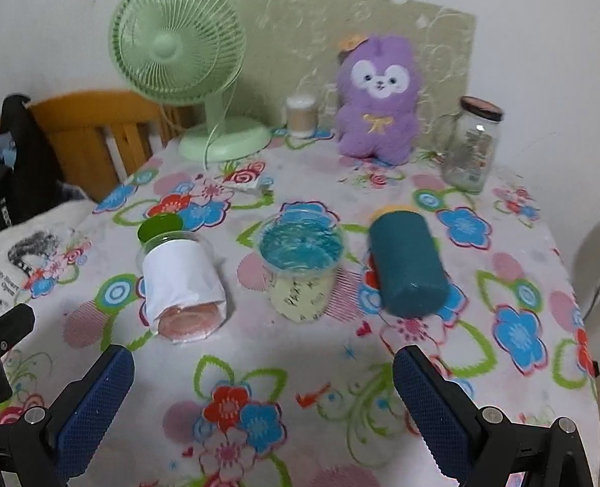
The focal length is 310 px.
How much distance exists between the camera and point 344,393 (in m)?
0.229

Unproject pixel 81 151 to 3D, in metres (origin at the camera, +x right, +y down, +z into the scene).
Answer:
(-0.645, -0.291, 0.739)

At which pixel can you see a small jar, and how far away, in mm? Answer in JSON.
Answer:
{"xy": [302, 116], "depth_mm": 548}

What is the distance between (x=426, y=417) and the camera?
0.273 feet

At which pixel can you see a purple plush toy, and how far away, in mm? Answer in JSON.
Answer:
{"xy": [378, 100], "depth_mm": 446}

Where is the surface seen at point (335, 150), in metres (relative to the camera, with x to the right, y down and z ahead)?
(0.066, -0.166, 0.538)

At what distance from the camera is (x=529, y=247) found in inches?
14.26

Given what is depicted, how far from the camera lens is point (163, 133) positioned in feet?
2.081

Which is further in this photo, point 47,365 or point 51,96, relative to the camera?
point 51,96

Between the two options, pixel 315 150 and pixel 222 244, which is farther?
pixel 315 150

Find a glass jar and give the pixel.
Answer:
[473,145]

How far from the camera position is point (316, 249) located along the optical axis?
11.53 inches

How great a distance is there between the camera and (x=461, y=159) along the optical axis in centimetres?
42.9

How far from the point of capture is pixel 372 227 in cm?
32.1

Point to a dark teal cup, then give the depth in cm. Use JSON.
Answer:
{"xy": [407, 262], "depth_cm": 26.6}

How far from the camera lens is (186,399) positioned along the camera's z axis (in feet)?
0.715

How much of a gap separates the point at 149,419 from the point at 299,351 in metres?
0.141

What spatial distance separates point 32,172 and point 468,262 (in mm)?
1069

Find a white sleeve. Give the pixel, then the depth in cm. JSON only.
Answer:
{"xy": [184, 288], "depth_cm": 22.9}

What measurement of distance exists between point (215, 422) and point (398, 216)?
25.3 cm

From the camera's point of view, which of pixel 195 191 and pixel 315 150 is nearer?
pixel 195 191

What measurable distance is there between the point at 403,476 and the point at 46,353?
0.353m

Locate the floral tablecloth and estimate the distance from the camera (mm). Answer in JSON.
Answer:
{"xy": [244, 420], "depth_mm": 209}
